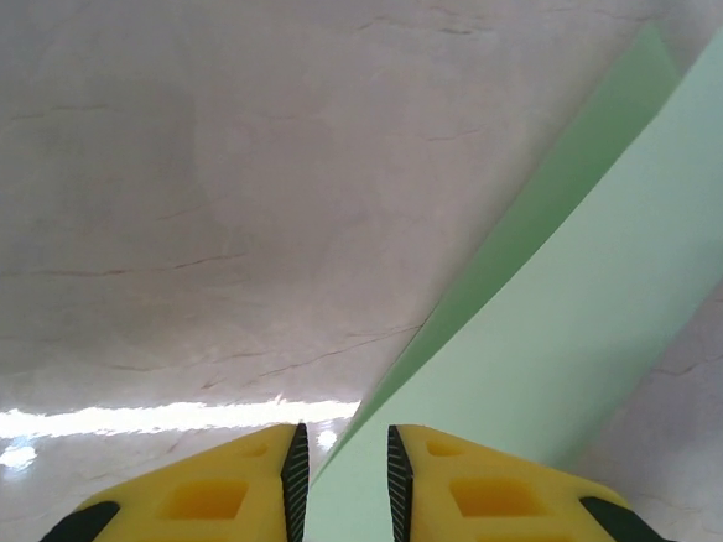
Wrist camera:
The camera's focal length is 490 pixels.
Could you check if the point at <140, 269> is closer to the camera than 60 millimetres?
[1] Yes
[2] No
2
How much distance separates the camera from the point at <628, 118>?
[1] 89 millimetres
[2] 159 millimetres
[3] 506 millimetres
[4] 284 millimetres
2
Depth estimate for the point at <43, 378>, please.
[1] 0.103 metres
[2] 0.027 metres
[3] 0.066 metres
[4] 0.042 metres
1
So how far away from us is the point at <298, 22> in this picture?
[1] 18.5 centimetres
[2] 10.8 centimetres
2
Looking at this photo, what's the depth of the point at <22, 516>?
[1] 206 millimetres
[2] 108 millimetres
2
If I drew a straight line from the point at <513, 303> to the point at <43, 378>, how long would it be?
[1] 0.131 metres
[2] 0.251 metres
1
